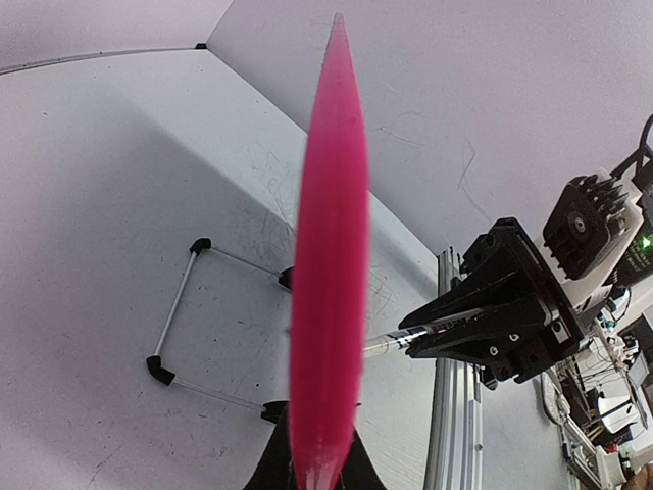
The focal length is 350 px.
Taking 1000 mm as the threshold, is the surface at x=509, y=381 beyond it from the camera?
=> nope
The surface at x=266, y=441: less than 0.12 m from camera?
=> nope
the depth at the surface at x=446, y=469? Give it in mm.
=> The surface at x=446, y=469 sits about 343 mm away.
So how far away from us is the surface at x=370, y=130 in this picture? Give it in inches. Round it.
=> Roughly 27 in.
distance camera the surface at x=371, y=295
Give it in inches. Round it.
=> That's 19 in.
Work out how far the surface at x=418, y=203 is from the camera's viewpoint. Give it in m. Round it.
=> 0.73 m, roughly.
